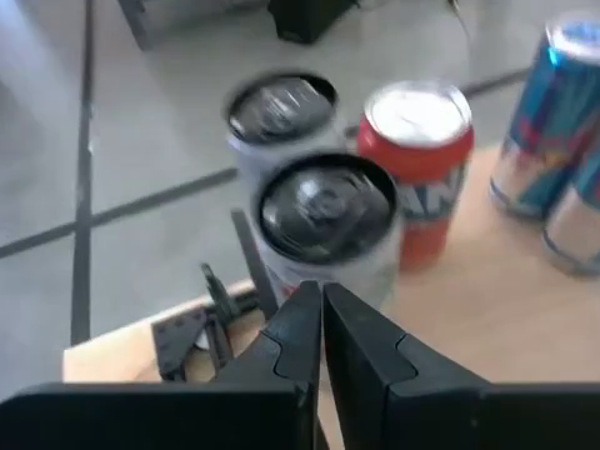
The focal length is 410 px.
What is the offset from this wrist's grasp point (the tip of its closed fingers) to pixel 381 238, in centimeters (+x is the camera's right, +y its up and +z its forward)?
(2.2, 1.6, 3.0)

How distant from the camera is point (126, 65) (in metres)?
2.464

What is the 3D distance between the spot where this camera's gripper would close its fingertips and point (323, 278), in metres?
0.030

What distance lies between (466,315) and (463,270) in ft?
0.116

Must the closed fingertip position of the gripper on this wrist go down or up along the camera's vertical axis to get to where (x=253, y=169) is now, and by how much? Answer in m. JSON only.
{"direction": "up", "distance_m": 0.046}

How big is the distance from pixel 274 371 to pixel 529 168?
27.2 cm

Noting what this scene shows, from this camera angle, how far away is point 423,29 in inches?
89.16

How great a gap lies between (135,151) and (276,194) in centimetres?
201.9

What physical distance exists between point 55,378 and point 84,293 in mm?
319

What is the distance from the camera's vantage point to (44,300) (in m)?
1.511

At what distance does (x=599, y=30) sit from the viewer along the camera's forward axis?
22.6cm

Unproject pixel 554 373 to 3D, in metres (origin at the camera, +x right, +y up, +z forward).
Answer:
(0.155, -0.090, 0.250)

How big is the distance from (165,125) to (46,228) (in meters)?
0.753

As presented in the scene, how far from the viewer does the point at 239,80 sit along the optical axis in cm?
220.6

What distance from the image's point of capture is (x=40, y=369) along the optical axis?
1343 millimetres

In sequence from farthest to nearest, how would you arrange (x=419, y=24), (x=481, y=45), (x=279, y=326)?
(x=419, y=24) > (x=481, y=45) > (x=279, y=326)

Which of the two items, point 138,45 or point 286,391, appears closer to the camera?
point 286,391

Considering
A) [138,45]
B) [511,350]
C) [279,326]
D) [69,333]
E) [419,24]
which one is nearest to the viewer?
[279,326]

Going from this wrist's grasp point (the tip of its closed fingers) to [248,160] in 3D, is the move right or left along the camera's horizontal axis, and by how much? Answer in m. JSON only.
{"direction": "left", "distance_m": 0.029}

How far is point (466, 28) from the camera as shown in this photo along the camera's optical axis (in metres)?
2.214

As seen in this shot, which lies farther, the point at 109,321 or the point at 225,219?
the point at 225,219

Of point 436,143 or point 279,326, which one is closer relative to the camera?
point 279,326

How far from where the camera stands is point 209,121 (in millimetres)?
2029

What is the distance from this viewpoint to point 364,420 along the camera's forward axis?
0.227 ft

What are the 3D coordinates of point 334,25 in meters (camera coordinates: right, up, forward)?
(0.201, 1.178, 2.401)

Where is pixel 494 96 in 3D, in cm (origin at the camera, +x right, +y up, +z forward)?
(87.8, 58.0, 186.4)

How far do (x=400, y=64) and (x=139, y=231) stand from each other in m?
1.525
